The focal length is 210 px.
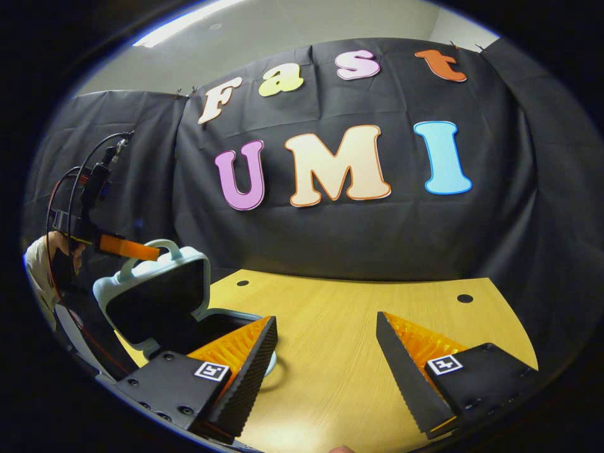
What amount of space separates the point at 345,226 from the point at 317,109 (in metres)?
0.545

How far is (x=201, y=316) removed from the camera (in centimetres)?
46.5

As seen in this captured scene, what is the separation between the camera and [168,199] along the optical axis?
3.274 ft

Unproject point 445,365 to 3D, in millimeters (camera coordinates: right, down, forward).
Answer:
(62, 72, 52)

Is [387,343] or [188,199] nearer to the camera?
[387,343]

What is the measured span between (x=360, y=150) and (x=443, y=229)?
0.431 meters

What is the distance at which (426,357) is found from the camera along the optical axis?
7.0 cm

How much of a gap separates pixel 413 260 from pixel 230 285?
740 millimetres

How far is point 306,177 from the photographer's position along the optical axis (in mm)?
728

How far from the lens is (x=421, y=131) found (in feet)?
1.821

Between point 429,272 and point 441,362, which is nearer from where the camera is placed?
point 441,362

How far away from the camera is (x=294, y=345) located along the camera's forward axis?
42.6 cm

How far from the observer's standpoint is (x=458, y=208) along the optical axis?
54.0 centimetres

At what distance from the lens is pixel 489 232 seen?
502mm

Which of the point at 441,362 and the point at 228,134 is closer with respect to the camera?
the point at 441,362

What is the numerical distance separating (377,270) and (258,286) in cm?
47.4

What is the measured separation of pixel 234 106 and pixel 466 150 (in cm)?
107.8

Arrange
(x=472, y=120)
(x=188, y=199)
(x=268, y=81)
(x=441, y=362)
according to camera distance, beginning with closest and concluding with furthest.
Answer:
(x=441, y=362) → (x=472, y=120) → (x=268, y=81) → (x=188, y=199)

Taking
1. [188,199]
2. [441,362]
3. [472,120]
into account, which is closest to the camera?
[441,362]

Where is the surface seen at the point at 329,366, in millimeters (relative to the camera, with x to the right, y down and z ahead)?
(49, 346, 339)

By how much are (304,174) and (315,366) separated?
68.6 cm

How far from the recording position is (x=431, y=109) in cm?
52.5

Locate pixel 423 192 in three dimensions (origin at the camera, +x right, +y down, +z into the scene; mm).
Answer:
(406, -133, 585)
